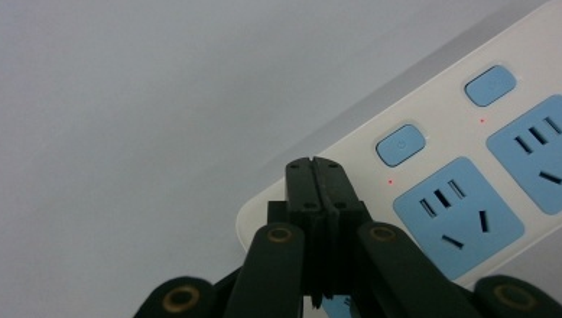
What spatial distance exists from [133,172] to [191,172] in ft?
0.11

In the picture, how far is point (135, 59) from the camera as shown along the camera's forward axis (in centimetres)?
19.1

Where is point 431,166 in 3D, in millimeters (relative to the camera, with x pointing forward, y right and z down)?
(119, 58, 3)

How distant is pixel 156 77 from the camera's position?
0.19 meters

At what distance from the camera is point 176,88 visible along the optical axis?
18.2cm

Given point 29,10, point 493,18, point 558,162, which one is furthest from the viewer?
point 29,10

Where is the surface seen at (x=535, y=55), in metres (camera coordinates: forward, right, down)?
(0.121, 0.100, -0.041)

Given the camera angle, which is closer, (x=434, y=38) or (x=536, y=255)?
(x=536, y=255)

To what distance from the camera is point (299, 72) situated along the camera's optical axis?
0.17 metres

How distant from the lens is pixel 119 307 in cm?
16.0

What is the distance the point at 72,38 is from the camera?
0.20 metres

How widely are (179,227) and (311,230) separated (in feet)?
0.35

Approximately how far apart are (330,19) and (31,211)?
0.20 meters

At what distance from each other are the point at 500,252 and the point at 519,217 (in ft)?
0.05

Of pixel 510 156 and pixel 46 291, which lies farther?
pixel 46 291

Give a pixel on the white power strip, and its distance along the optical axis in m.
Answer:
(441, 119), 0.123 m

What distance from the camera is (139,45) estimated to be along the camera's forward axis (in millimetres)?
193

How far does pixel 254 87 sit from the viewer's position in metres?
0.17
